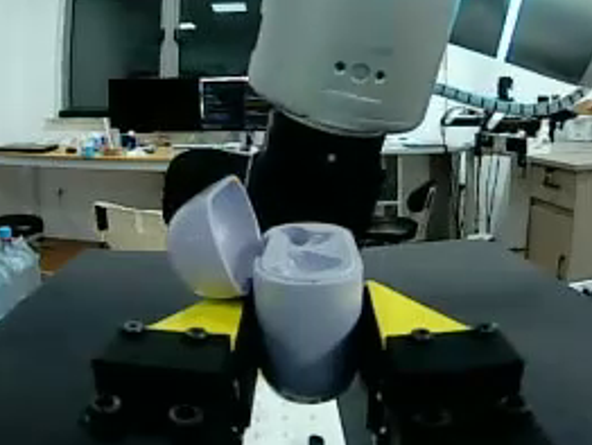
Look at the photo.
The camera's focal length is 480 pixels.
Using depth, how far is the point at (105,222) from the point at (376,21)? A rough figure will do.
Approx. 157 centimetres
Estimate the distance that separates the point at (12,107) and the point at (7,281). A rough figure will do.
Approx. 172 centimetres
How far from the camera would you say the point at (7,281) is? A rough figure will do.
Approx. 155 centimetres
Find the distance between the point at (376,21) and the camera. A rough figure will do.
Approx. 18 centimetres
